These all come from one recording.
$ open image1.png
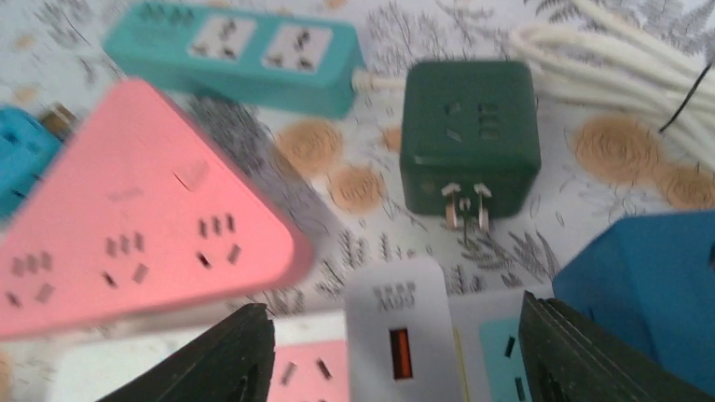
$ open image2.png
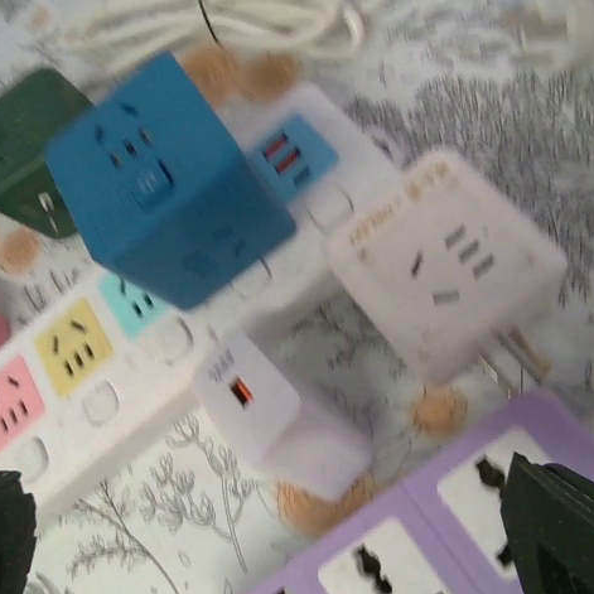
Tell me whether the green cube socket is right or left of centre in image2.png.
Left.
